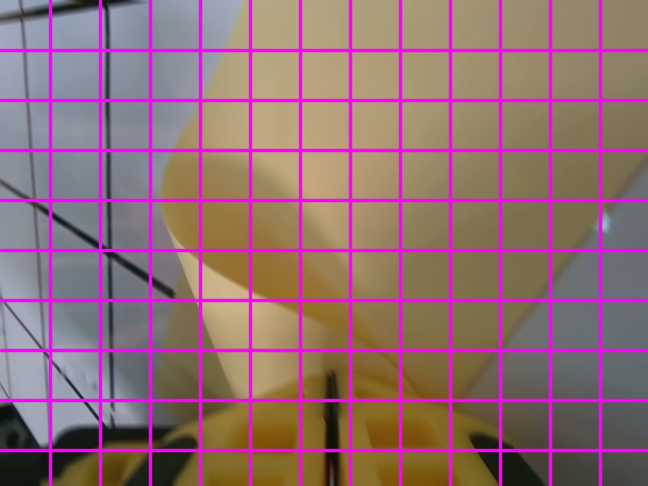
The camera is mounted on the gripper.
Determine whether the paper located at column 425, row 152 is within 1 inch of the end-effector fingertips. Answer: no
